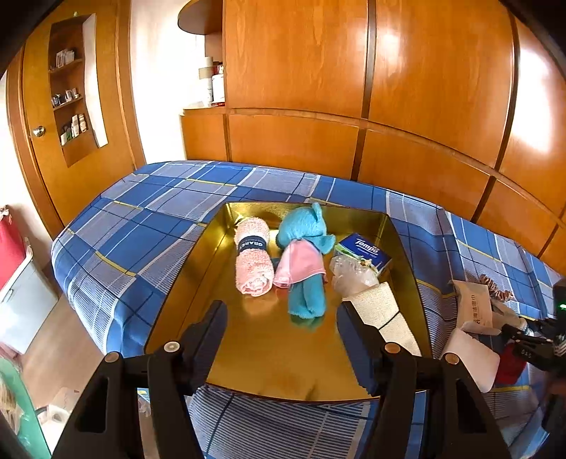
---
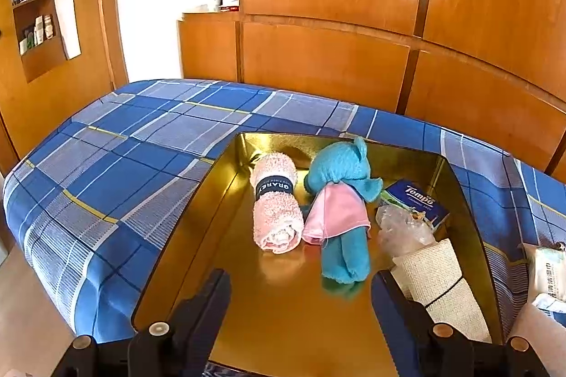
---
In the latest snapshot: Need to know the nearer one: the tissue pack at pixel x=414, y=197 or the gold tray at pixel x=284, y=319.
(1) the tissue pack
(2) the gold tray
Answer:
2
